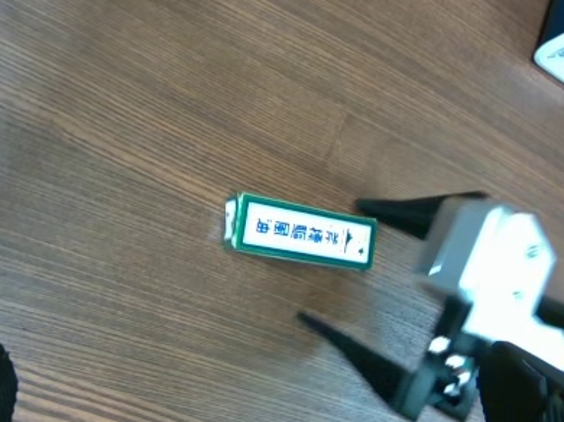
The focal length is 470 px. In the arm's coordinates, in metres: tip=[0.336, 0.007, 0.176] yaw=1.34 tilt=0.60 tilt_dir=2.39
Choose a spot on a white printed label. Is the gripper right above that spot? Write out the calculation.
White printed label: pixel (285, 230)
Spot straight below the gripper: (143, 276)
Gap right in the picture ≈ 0.078 m
Gap up in the picture ≈ 0.028 m
Picture right, in the arm's axes = (cos(yaw), sin(yaw)) = (cos(1.34), sin(1.34)) = (0.229, 0.973)
Picture up, in the arm's axes = (-sin(yaw), cos(yaw)) = (-0.973, 0.229)
Move = gap right * picture right + gap up * picture up = 0.078 * (0.229, 0.973) + 0.028 * (-0.973, 0.229) = (-0.009, 0.082) m
New position = tip + move = (0.336, 0.007) + (-0.009, 0.082) = (0.327, 0.089) m
Distance to move = sqrt((-0.009)^2 + 0.082^2) = 0.082 m
Lined up (within 0.02 m)? 0.082 >= 0.02, so no
